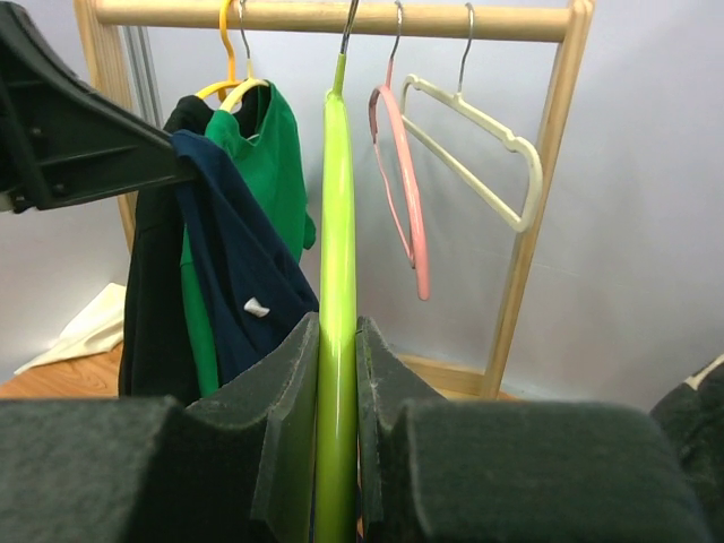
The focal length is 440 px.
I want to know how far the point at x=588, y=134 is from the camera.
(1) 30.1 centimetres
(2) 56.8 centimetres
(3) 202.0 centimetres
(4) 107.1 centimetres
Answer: (2) 56.8 centimetres
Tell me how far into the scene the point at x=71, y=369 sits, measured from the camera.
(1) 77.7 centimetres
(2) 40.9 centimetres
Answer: (1) 77.7 centimetres
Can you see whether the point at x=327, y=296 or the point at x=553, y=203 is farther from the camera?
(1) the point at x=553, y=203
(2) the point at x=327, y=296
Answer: (1) the point at x=553, y=203
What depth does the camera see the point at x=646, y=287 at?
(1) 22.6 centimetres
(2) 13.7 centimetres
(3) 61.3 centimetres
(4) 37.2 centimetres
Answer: (3) 61.3 centimetres
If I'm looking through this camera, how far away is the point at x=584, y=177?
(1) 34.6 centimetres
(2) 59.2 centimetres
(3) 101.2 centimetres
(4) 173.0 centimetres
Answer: (2) 59.2 centimetres
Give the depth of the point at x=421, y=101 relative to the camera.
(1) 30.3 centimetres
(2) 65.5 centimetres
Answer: (2) 65.5 centimetres
